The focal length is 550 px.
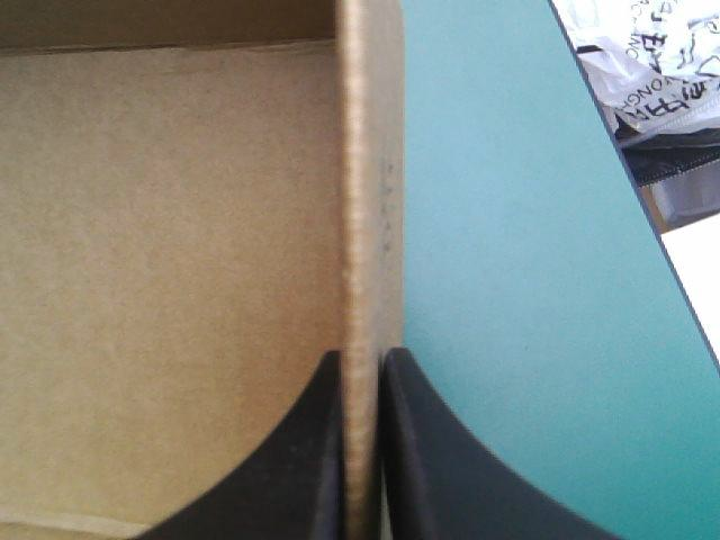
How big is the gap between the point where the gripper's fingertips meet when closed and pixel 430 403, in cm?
3.0

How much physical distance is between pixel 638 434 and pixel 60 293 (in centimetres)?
24.9

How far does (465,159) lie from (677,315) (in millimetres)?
123

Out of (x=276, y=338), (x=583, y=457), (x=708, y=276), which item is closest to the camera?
(x=276, y=338)

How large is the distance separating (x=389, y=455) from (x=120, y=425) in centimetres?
14.0

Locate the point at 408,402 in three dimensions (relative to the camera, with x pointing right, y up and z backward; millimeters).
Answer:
(8, -27, -94)

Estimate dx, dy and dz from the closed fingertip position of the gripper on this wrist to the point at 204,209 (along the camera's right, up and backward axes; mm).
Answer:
(-52, 43, -60)

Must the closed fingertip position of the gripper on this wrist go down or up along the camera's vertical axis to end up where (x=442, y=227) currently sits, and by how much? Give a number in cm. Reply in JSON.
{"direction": "up", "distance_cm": 4.0}

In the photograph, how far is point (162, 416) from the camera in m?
0.195

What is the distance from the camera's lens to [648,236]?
270 mm

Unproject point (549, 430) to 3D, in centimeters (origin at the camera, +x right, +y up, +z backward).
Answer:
(8.7, -8.5, -25.5)

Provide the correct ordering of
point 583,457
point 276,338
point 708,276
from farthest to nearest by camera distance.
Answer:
point 708,276, point 583,457, point 276,338

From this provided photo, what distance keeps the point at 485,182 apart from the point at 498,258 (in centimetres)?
3.8

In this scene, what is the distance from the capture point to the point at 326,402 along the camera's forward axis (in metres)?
0.094

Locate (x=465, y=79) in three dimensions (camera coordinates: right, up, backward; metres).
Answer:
(0.054, 0.084, -0.284)

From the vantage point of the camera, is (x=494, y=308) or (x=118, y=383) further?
(x=494, y=308)

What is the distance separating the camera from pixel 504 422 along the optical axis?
0.837ft

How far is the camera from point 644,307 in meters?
0.264

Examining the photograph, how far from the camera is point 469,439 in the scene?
0.276 feet

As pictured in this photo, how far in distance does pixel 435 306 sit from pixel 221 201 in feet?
0.406

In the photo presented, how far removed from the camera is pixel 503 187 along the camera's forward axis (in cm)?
27.4

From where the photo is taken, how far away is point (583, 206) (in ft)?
0.894

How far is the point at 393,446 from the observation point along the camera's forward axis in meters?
0.092

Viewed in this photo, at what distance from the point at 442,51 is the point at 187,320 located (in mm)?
189

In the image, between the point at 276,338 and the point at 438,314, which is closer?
the point at 276,338

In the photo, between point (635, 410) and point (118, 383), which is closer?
point (118, 383)

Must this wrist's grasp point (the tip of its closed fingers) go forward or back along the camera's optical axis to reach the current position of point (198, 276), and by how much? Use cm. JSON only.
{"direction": "forward", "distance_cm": 6.3}
